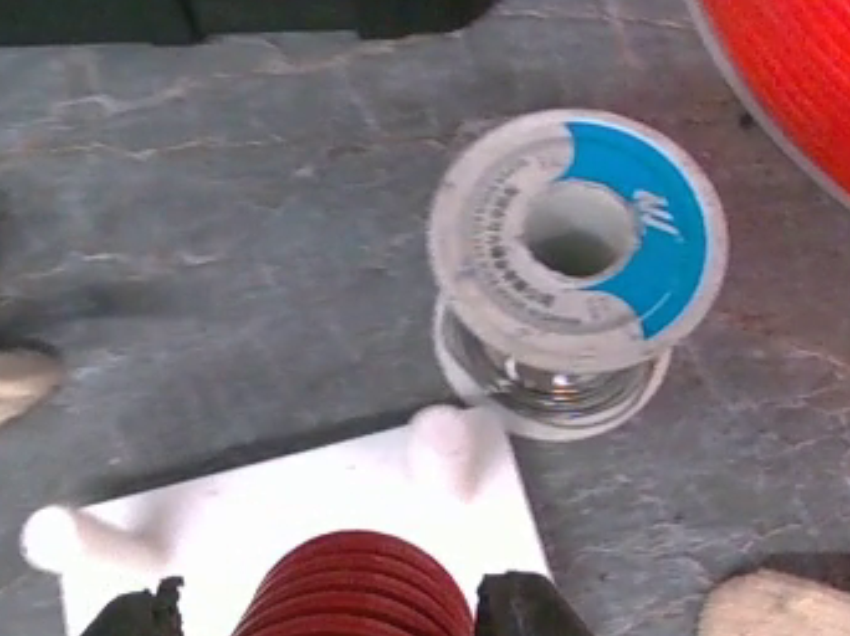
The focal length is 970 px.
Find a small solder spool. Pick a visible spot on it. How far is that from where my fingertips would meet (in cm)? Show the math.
Where the fingertips would meet: at (308, 634), depth ≈ 9.6 cm
Small solder spool: at (572, 224), depth ≈ 21.5 cm
Ahead = object depth - fingertip depth = 21.5 - 9.6 = 11.9 cm
Right of the fingertips ≈ 6.0 cm
Down from the fingertips ≈ -5.0 cm
Total distance = √(ahead² + right² + down²) = √(11.9² + 6.0² + (-5.0)²) = 14.2 cm
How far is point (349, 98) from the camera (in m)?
0.30
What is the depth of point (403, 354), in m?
0.27
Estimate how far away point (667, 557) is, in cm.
24.2
